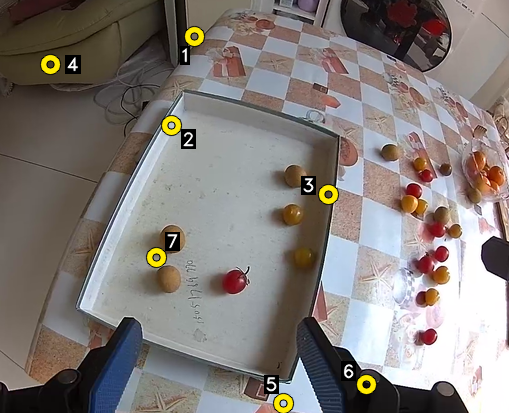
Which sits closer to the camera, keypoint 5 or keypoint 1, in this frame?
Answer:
keypoint 5
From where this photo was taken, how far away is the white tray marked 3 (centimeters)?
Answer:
31.1 centimetres
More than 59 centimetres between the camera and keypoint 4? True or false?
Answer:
true
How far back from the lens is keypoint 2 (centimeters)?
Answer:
33.2 centimetres
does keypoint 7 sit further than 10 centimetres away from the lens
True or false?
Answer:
true
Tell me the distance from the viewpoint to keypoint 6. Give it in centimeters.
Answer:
6.7 centimetres
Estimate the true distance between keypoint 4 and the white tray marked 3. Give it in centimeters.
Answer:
131.1 centimetres
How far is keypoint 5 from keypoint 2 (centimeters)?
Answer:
34.8 centimetres
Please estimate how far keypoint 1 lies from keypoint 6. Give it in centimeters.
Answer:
131.6 centimetres
